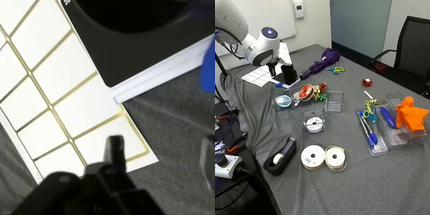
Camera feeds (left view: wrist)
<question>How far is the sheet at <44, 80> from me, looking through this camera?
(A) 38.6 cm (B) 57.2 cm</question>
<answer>A</answer>
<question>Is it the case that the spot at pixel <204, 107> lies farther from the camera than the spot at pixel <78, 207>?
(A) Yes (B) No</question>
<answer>A</answer>
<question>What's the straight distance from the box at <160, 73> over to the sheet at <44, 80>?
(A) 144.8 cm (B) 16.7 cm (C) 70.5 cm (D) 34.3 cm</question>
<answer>B</answer>
